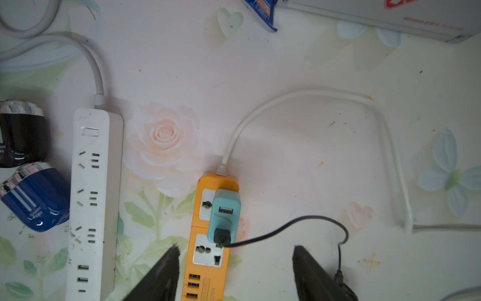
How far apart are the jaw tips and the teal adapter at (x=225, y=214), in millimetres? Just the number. 56
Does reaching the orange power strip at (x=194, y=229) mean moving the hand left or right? left
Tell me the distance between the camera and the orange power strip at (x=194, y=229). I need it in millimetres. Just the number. 196
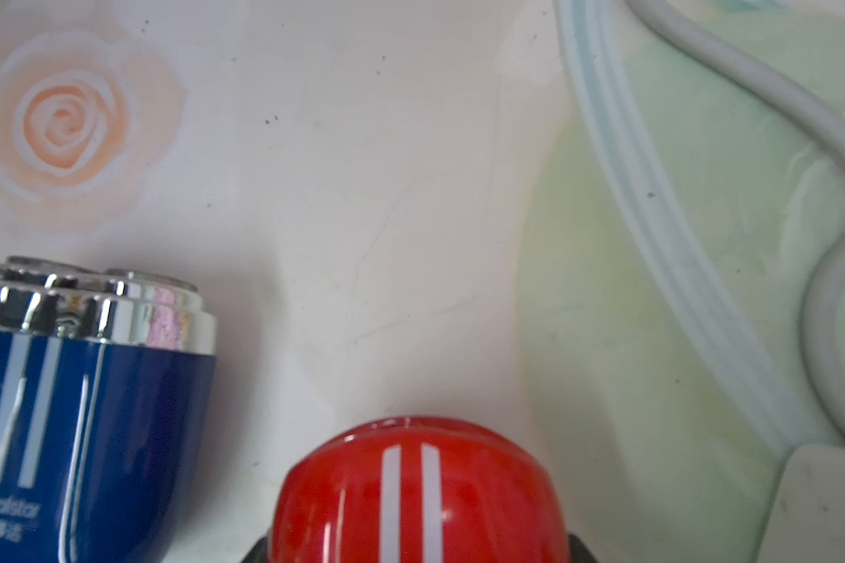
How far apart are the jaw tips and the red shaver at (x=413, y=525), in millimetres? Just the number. 31
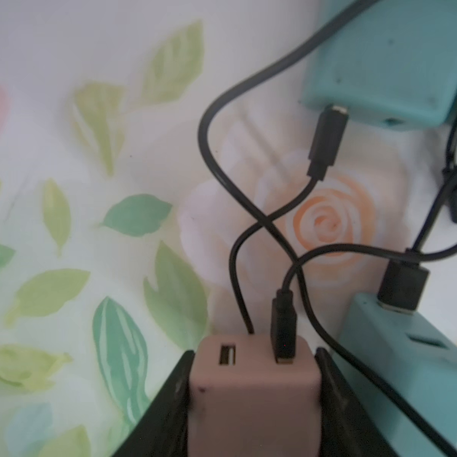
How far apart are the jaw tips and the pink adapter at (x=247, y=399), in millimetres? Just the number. 23
